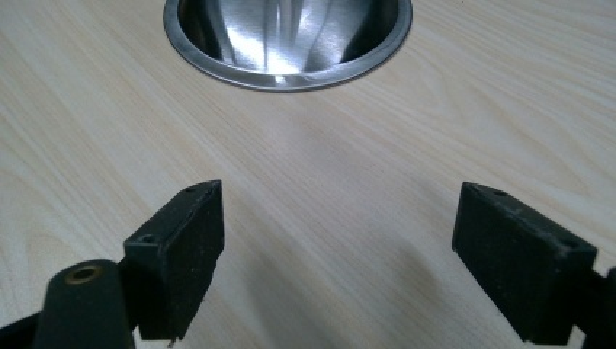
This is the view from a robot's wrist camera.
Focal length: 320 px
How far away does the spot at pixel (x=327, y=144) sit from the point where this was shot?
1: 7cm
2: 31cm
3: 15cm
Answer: 3
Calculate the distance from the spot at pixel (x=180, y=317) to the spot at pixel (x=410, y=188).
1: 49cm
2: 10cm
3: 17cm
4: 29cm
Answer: 2
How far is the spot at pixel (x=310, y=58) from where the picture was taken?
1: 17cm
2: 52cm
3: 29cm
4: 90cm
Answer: 1
